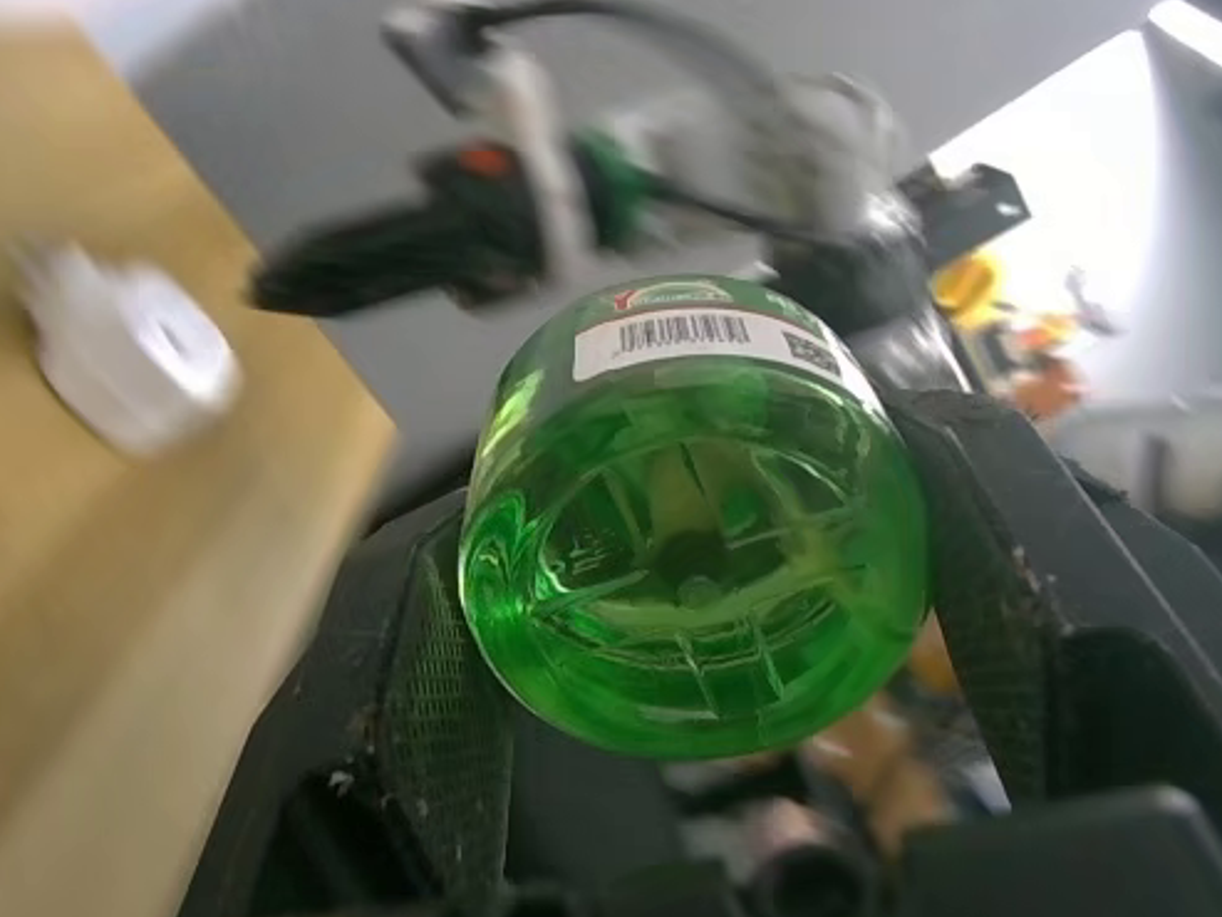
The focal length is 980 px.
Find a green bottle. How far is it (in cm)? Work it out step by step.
Pixel: (695, 566)
Edge pixels: (467, 516), (923, 516)
Size in the image = 923 - 467 = 456 px
Real size: about 4.0 cm
Depth = focal length * real size / size in the image = 980 * 4.0 / 456 = 8.6 cm
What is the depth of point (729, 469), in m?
0.087
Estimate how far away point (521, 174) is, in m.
0.309
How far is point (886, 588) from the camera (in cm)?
8.9
